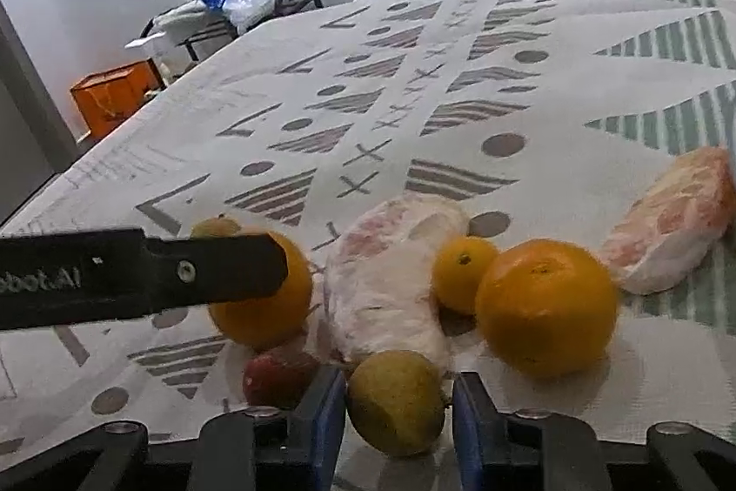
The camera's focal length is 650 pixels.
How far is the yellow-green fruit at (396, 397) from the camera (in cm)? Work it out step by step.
Actual span ≈ 2.3 cm
Edges: (396, 350), (396, 458)
Span in the image = 458 - 350 = 108 px
Distance from the camera = focal length × actual span / span in the image = 650 × 2.3 / 108 = 13.8 cm
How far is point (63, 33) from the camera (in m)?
2.421
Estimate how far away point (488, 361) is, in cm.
19.1
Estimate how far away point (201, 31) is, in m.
1.980
